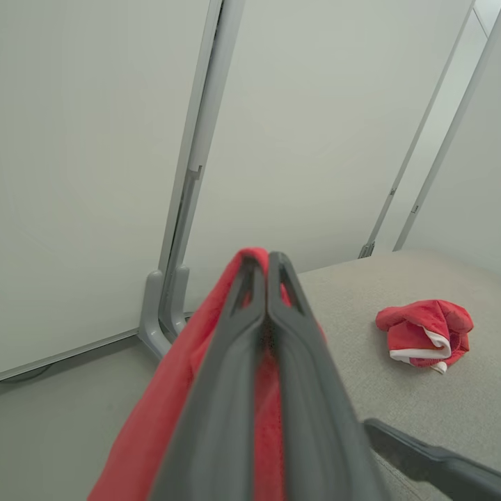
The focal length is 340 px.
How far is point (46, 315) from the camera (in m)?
0.657
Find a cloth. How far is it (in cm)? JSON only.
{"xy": [428, 325], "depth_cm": 47.1}
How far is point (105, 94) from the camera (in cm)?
56.1
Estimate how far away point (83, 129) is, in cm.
55.9
